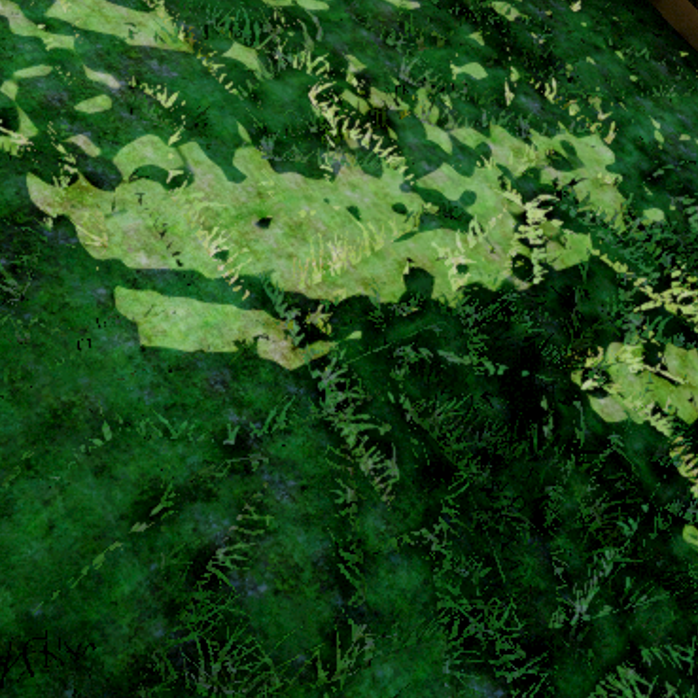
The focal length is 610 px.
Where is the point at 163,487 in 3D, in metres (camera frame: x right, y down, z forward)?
(-1.03, 0.77, 3.76)

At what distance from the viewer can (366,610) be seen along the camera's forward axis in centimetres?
371

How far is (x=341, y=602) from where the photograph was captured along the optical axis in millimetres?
3700

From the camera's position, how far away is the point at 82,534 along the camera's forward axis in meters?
3.57

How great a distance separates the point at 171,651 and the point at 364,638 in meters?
1.03

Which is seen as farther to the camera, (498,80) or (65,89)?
(498,80)

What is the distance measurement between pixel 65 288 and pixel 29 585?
5.69ft

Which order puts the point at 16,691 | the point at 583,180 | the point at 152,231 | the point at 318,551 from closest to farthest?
the point at 16,691 < the point at 318,551 < the point at 152,231 < the point at 583,180

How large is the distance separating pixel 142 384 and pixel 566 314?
3329 millimetres

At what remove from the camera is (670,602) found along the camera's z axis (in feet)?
13.6

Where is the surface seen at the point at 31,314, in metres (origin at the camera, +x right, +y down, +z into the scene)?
(-1.90, -0.23, 4.01)

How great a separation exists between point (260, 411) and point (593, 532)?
2.47m

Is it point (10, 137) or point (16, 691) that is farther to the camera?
point (10, 137)

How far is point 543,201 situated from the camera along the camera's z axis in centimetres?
554

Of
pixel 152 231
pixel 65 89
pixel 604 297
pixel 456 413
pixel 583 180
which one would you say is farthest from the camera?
pixel 583 180

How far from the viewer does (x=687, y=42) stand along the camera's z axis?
25.0 feet

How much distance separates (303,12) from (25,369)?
4.21 meters

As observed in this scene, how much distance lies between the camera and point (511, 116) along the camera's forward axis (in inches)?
235

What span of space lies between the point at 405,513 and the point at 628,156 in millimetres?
4711

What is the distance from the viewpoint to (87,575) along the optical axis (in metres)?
3.50

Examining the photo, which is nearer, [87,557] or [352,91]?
[87,557]

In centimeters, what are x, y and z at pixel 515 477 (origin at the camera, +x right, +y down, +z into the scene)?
(119, 89, 424)

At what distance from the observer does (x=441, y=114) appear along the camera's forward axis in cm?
570
